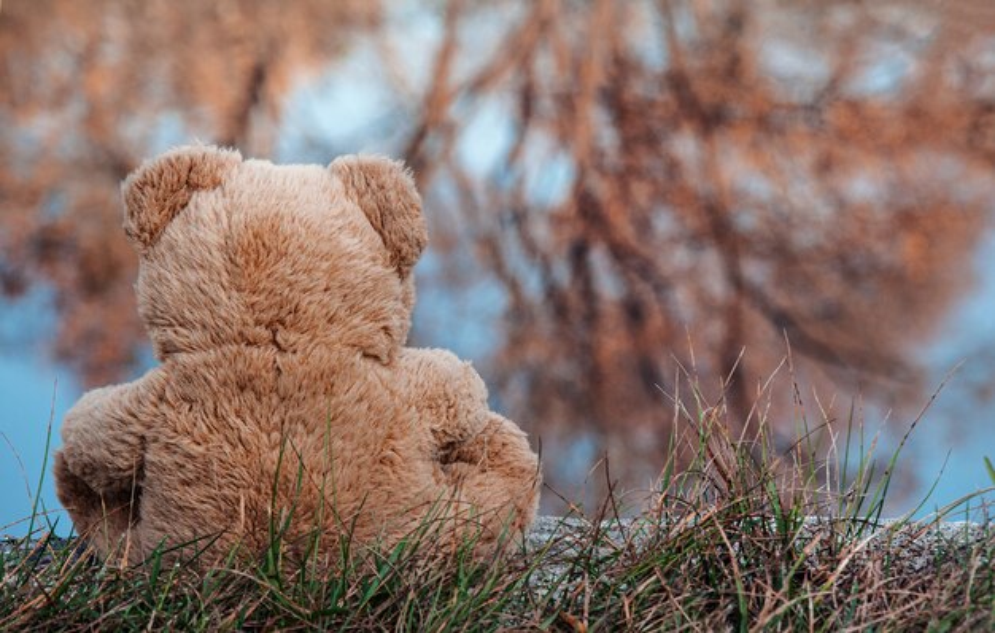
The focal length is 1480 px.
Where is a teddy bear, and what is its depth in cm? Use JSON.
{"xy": [283, 376], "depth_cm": 85.4}
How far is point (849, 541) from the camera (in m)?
0.87
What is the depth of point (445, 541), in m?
0.88
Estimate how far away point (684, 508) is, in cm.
88.8
